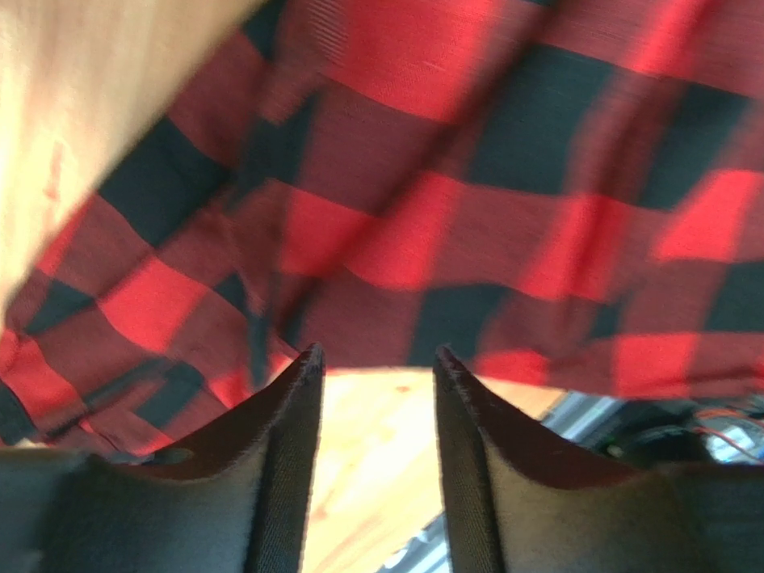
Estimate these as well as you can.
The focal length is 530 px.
To be level with the flannel, the gripper must still advance 50 mm.
To bring the tool in line with the flannel, nudge it right.
